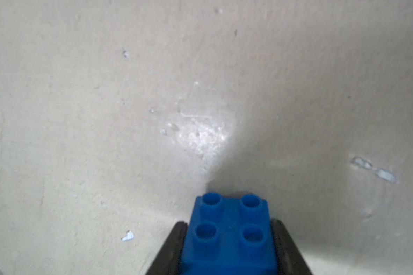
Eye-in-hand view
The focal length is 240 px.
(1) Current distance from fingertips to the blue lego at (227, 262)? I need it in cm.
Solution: 2.1
